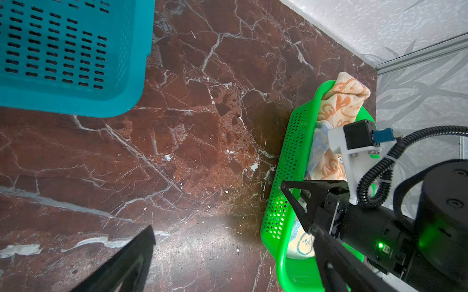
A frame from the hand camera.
- If this photo were flipped top-to-bottom, on which side of centre would the blue basket located at (75, 48) be: right or left?
A. left
B. right
- A
- If a spotlight crossed the photo starting at the left edge, would it light the blue basket located at (75, 48) before or after lighting the centre?
A. before
B. after
- A
